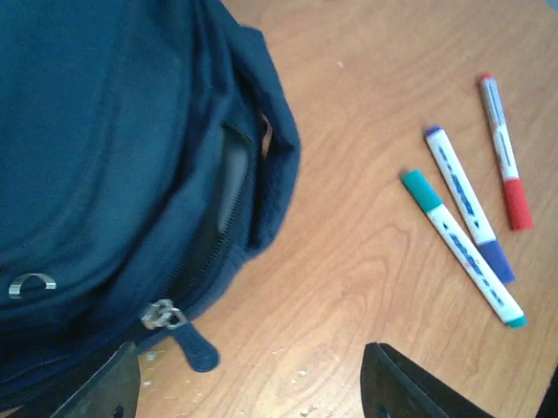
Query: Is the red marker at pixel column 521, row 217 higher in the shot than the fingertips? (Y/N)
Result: Y
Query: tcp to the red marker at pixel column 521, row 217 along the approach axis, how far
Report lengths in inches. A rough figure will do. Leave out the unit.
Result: 7
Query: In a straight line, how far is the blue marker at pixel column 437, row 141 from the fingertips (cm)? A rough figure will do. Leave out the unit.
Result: 25
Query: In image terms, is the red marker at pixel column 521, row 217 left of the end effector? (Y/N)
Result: N
